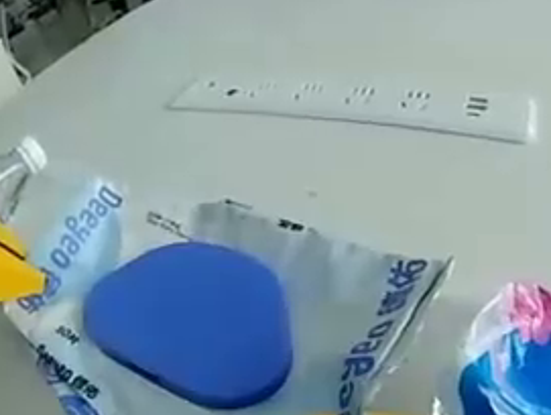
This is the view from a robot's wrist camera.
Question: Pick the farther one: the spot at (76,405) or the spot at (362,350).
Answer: the spot at (76,405)

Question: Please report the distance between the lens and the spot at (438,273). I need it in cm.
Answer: 14.2 centimetres

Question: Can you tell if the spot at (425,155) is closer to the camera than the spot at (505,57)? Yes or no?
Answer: yes

